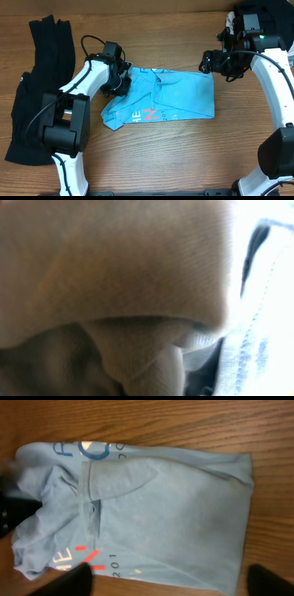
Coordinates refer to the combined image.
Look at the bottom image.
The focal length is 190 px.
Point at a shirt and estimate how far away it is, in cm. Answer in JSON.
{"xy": [171, 504], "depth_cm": 26.1}
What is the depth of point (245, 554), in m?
0.25
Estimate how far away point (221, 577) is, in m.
0.26
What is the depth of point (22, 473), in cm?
31.8
